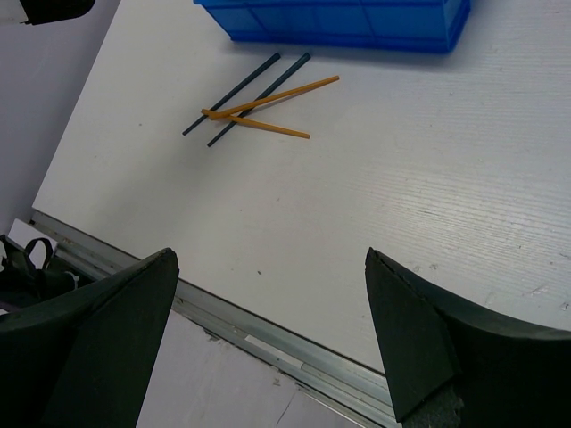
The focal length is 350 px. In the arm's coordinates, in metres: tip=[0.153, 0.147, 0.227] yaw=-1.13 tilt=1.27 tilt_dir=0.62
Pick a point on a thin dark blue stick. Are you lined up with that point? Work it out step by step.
Thin dark blue stick: pixel (306, 57)
Going straight down, the gripper lands at: (391, 303)
Offset right in the image ~ -0.077 m
Offset up in the image ~ 0.316 m
Image right, in the arm's axes = (cos(yaw), sin(yaw)) = (cos(-1.13), sin(-1.13)) = (0.427, -0.904)
Image up, in the arm's axes = (-sin(yaw), cos(yaw)) = (0.904, 0.427)
Move = offset right * image right + offset up * image up = -0.077 * (0.427, -0.904) + 0.316 * (0.904, 0.427) = (0.253, 0.205) m
Target = tip + move = (0.153, 0.147) + (0.253, 0.205) = (0.406, 0.352) m
Distance to move = sqrt(0.253**2 + 0.205**2) = 0.326 m
Lined up (within 0.02 m)? 0.326 >= 0.02, so no
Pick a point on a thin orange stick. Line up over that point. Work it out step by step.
Thin orange stick: pixel (217, 115)
Going straight down, the gripper lands at: (391, 303)
Offset right in the image ~ -0.217 m
Offset up in the image ~ 0.269 m
Image right, in the arm's axes = (cos(yaw), sin(yaw)) = (cos(-1.13), sin(-1.13)) = (0.427, -0.904)
Image up, in the arm's axes = (-sin(yaw), cos(yaw)) = (0.904, 0.427)
Move = offset right * image right + offset up * image up = -0.217 * (0.427, -0.904) + 0.269 * (0.904, 0.427) = (0.151, 0.311) m
Target = tip + move = (0.153, 0.147) + (0.151, 0.311) = (0.304, 0.458) m
Distance to move = sqrt(0.151**2 + 0.311**2) = 0.346 m
Lined up before moving (within 0.02 m)? 0.346 >= 0.02, so no
